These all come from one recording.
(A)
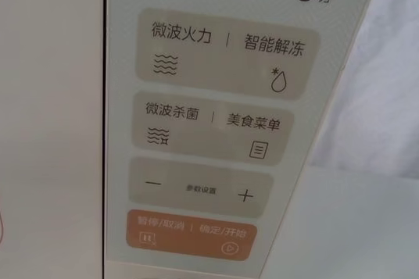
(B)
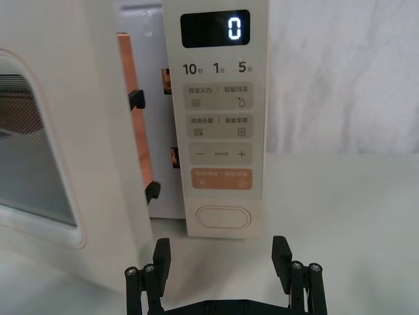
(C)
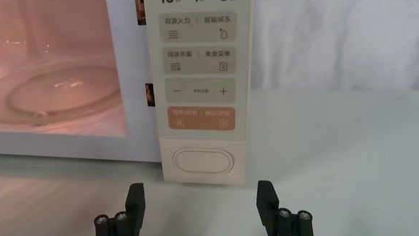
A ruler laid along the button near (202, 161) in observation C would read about 5.7 cm.
